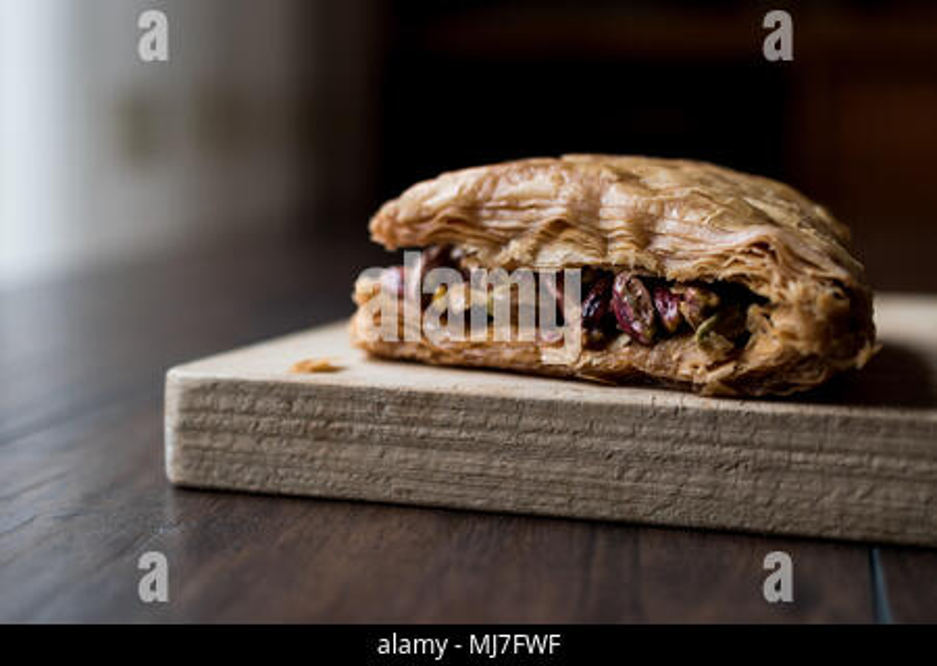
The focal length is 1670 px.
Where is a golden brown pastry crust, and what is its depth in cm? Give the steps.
Location: (661, 246)
Endpoints: (377, 217), (869, 300)
Size in pixels = √((869 - 377)² + (300 - 217)²) = 499 px
Actual size ≈ 9.0 cm
Depth = focal length × actual size / size in pixels = 1670 × 9.0 / 499 = 30.1 cm
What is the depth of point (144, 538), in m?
0.280
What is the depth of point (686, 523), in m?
0.287
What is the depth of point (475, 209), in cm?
31.7
